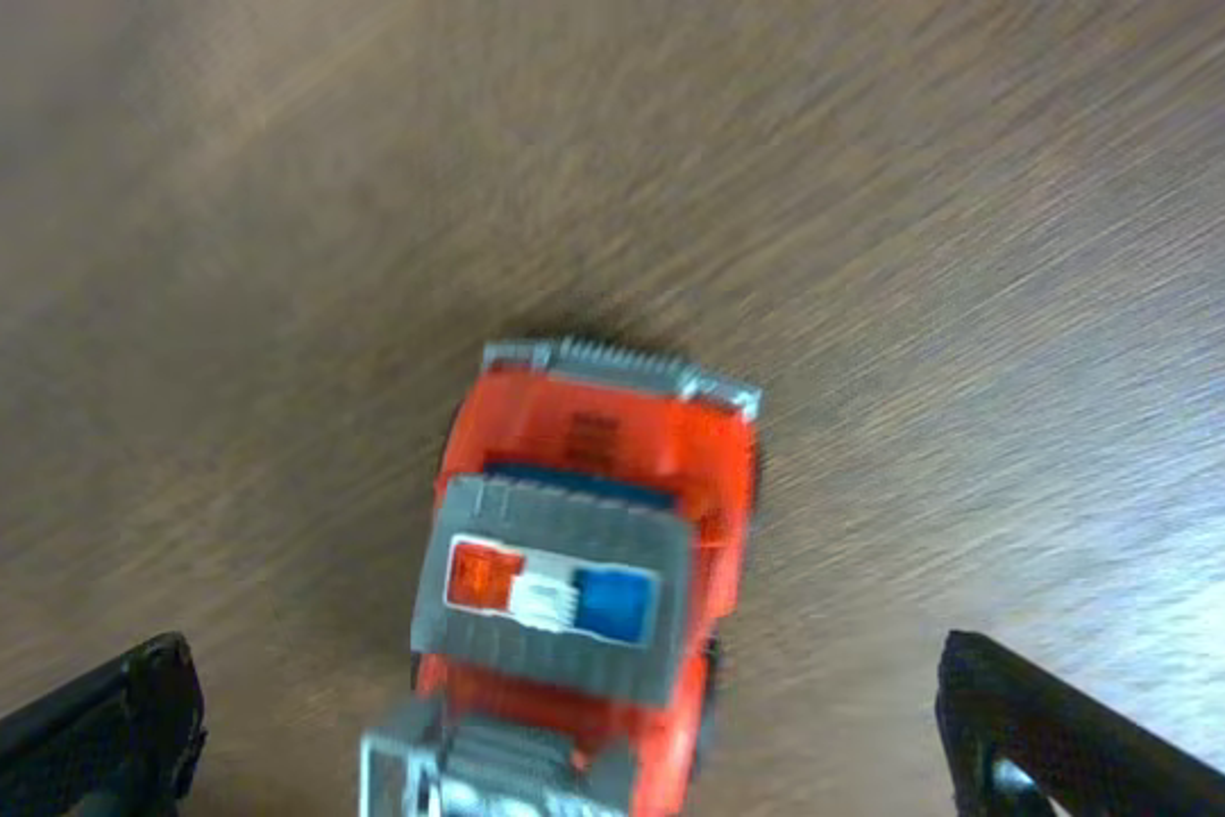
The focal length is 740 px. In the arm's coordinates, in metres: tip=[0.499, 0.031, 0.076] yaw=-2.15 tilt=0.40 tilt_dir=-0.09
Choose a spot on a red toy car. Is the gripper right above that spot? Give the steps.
Red toy car: at (597, 473)
Where the gripper would land: (560, 648)
Error right in the image ≈ 0.002 m
Error up in the image ≈ 0.021 m
Image right, in the arm's axes = (cos(yaw), sin(yaw)) = (cos(-2.15), sin(-2.15)) = (-0.547, -0.837)
Image up, in the arm's axes = (-sin(yaw), cos(yaw)) = (0.837, -0.547)
Move = error right × image right + error up × image up = 0.002 × (-0.547, -0.837) + 0.021 × (0.837, -0.547) = (0.016, -0.013) m
New position = tip + move = (0.499, 0.031) + (0.016, -0.013) = (0.515, 0.018) m
Distance to move = √(0.016² + (-0.013)²) = 0.021 m
Lined up (within 0.02 m)? 0.021 ≥ 0.02, so no
